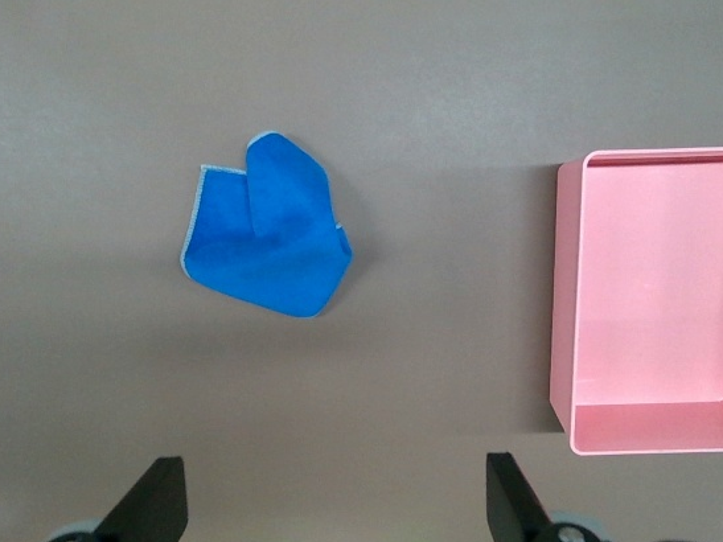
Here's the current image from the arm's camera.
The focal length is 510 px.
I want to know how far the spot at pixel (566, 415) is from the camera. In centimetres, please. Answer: 55.7cm.
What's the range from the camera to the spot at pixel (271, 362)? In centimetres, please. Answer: 64.4cm.
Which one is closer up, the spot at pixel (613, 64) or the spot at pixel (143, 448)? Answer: The spot at pixel (613, 64).
